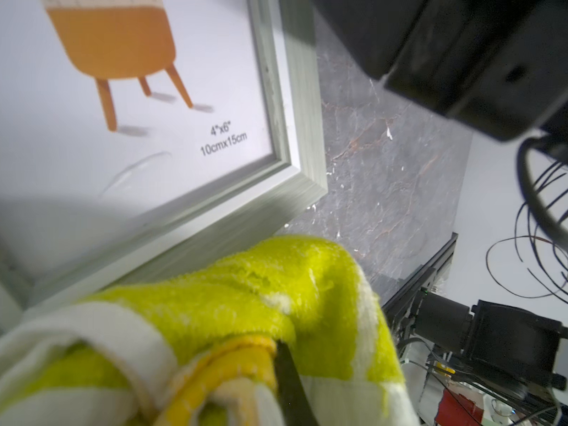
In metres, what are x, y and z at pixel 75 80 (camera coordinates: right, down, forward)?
(-0.055, -0.033, 0.057)

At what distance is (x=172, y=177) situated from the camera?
81mm

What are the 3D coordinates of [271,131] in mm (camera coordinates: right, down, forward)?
(-7, -35, 111)

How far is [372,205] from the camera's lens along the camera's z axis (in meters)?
0.221

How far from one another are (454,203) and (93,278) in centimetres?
56.9

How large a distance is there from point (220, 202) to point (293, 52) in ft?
0.220

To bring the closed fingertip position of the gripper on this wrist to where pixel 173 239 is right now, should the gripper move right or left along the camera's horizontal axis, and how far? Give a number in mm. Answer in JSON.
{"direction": "left", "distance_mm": 31}

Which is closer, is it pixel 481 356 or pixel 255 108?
pixel 255 108

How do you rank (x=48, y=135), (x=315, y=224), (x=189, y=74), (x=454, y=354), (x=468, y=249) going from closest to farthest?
(x=48, y=135) < (x=189, y=74) < (x=315, y=224) < (x=454, y=354) < (x=468, y=249)

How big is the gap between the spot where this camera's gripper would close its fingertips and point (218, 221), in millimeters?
51

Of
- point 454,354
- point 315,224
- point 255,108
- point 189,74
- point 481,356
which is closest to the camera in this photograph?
point 189,74

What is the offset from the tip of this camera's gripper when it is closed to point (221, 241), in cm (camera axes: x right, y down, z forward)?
(-1.7, -4.0, 0.3)

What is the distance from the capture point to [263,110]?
0.105 meters

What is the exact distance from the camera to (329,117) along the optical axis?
150mm

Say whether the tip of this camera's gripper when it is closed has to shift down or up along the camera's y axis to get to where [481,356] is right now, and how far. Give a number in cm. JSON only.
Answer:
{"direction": "down", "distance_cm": 10.8}

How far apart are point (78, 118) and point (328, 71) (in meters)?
0.126

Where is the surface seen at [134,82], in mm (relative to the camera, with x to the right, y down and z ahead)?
(-45, -36, 67)

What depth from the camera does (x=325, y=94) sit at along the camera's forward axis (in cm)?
14.2

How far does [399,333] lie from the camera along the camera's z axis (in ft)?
1.142

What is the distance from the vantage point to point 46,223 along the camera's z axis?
5.8 cm

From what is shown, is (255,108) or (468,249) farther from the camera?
(468,249)

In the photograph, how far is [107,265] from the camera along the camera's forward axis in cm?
6.8

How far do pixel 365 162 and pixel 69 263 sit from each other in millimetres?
190

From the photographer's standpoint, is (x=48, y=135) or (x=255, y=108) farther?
(x=255, y=108)

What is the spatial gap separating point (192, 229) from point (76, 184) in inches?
1.48

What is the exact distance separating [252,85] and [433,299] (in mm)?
394

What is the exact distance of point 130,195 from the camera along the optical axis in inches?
2.84
